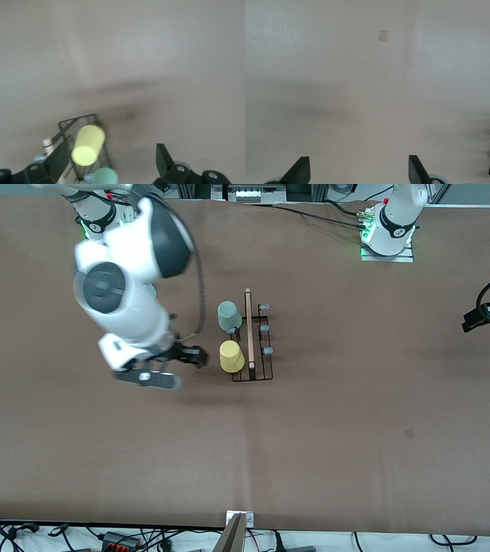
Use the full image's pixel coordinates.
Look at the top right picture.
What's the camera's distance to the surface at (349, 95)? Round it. 54 centimetres
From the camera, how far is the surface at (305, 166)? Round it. 14 centimetres
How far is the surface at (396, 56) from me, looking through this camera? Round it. 51 centimetres
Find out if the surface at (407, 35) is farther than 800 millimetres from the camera No
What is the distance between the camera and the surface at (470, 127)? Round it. 54 centimetres
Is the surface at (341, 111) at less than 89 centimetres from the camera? Yes
